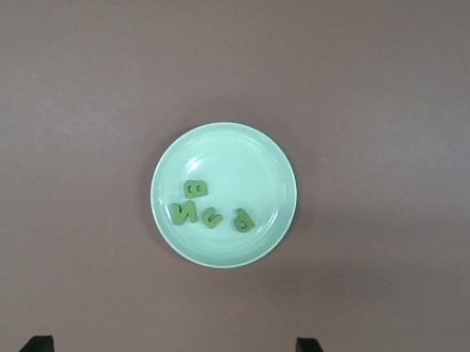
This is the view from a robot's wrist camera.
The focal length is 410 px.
Teleop here, how wide is the green plate at [224, 185] so I can set the jaws? Probably around 0.201 m.
Find the distance between the green plate at [224, 185] and the small green letter at [243, 222]. 0.059 m or so.
What's the range from the camera to the small green letter at [243, 222]? About 0.586 m from the camera.
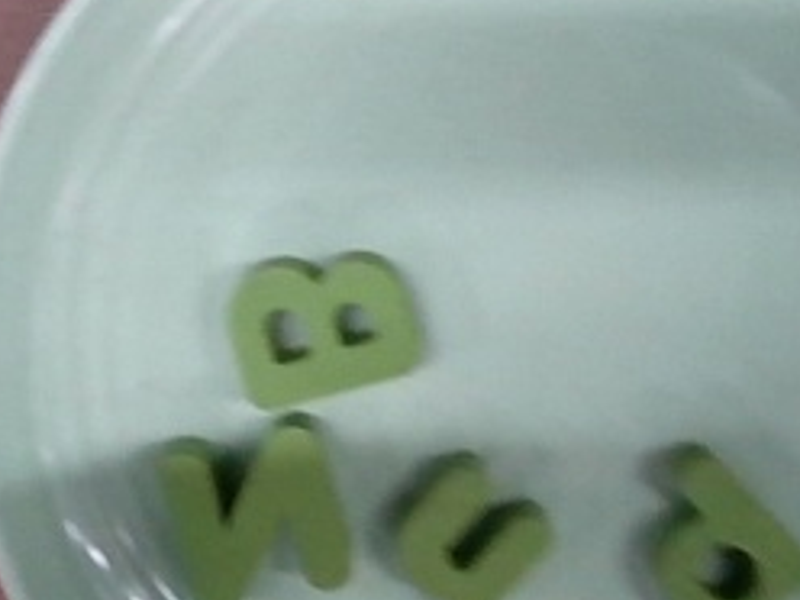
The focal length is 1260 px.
Teleop here, how wide is the small green letter at [327, 330] so I can set the jaws? Probably around 0.023 m.
Find the distance between the small green letter at [327, 330] and the pale green plate at [750, 143]. 0.080 m or so.
What's the range from the camera to the small green letter at [327, 330]? About 0.218 m from the camera.
